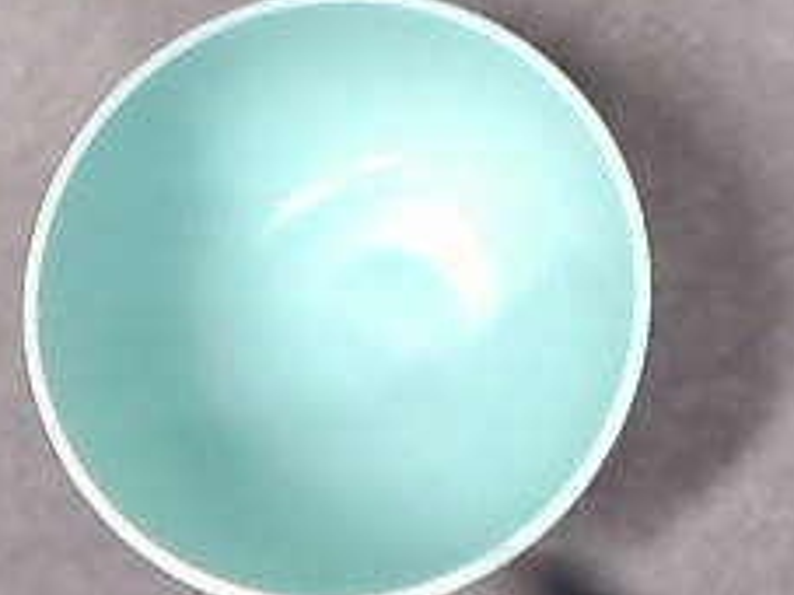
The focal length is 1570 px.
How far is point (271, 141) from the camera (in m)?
0.34
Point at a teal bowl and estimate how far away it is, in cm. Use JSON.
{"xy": [337, 285], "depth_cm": 34.6}
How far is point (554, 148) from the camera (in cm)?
31.2
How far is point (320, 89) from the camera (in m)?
0.33
